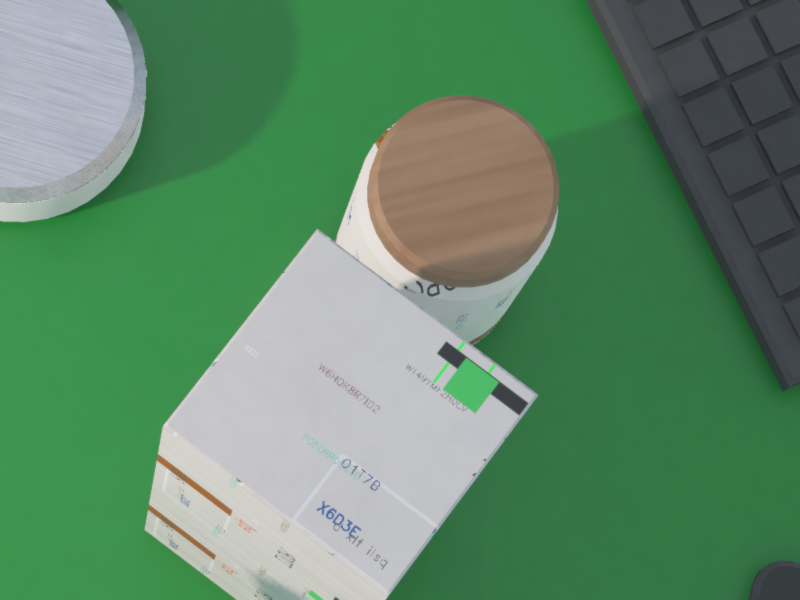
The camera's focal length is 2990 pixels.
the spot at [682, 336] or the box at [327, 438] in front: the box at [327, 438]
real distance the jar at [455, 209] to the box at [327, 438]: 12.7 cm
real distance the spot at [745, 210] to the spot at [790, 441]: 8.0 cm
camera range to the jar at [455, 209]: 89.6 cm
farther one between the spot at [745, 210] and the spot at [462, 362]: the spot at [745, 210]
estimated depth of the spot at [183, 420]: 78.8 cm
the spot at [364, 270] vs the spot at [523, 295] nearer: the spot at [364, 270]
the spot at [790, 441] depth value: 101.2 cm
